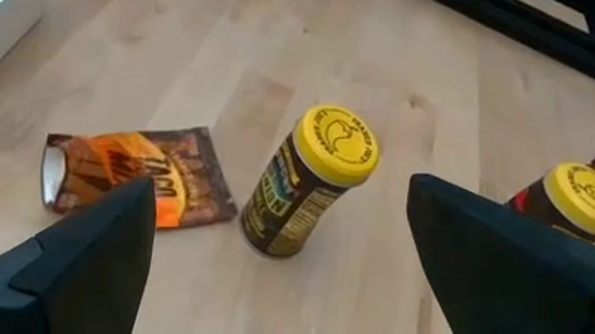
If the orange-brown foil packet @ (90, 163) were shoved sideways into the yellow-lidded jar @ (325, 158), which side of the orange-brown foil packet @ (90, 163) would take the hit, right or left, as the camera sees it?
Right.
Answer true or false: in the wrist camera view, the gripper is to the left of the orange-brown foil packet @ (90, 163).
False.
